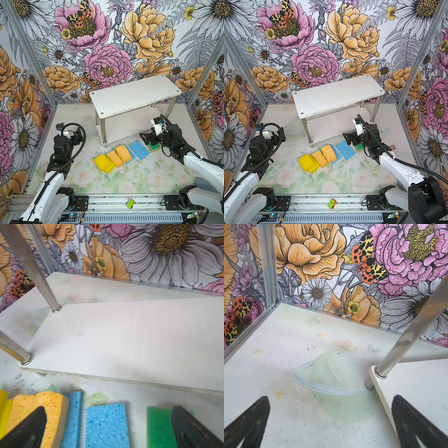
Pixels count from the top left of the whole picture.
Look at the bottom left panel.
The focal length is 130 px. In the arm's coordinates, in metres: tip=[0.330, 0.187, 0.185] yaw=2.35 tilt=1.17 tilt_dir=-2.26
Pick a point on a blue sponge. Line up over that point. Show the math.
Blue sponge: pixel (106, 424)
Going straight down, the gripper lands at: (129, 436)
Offset right in the image ≈ -0.039 m
Offset up in the image ≈ 0.016 m
Image right, in the arm's axes = (cos(yaw), sin(yaw)) = (cos(2.35), sin(2.35)) = (-0.703, 0.711)
Image up, in the arm's axes = (-sin(yaw), cos(yaw)) = (-0.711, -0.703)
Move = offset right × image right + offset up × image up = -0.039 × (-0.703, 0.711) + 0.016 × (-0.711, -0.703) = (0.016, -0.039) m
Goal = tip + move = (0.330, 0.187) + (0.016, -0.039) = (0.346, 0.148) m
Distance to move = √(0.016² + (-0.039)²) = 0.042 m
Lined up before moving (within 0.02 m)? 0.042 ≥ 0.02, so no
